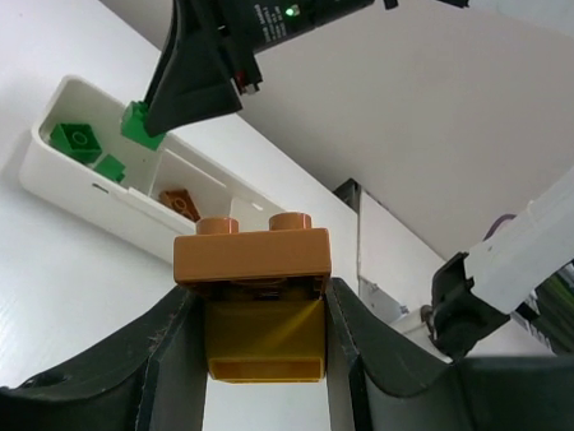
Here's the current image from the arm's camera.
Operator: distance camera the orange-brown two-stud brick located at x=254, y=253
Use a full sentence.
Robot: From the look of it, the orange-brown two-stud brick located at x=254, y=253 is 10.2 cm from the camera.
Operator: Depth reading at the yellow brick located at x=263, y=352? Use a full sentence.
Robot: The yellow brick located at x=263, y=352 is at a depth of 11.3 cm.
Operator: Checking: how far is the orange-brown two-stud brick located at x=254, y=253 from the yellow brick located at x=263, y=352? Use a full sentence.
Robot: From the orange-brown two-stud brick located at x=254, y=253 to the yellow brick located at x=263, y=352 it is 2.6 cm.
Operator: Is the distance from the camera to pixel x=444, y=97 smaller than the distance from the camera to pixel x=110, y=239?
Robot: Nope
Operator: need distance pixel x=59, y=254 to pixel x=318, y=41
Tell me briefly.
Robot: From pixel x=59, y=254 to pixel x=318, y=41 it is 45.6 cm.
